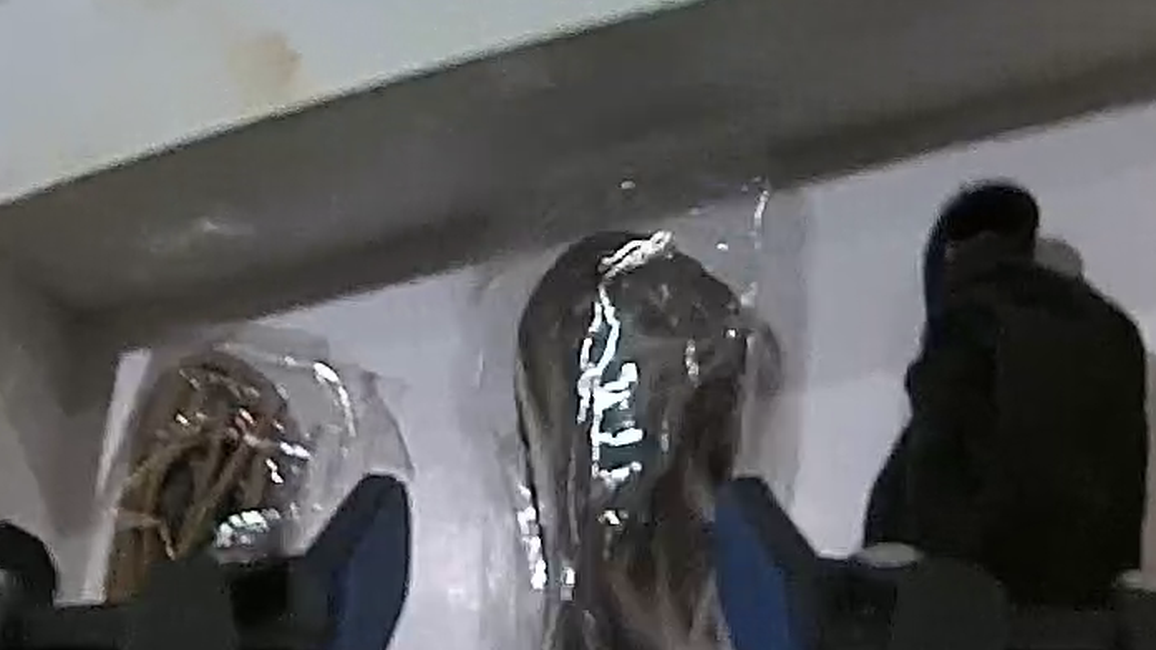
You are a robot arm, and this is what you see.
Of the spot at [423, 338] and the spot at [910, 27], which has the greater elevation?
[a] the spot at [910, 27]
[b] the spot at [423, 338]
[a]
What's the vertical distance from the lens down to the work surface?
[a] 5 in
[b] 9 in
[b]
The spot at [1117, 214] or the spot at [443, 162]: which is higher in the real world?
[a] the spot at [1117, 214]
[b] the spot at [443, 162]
[b]
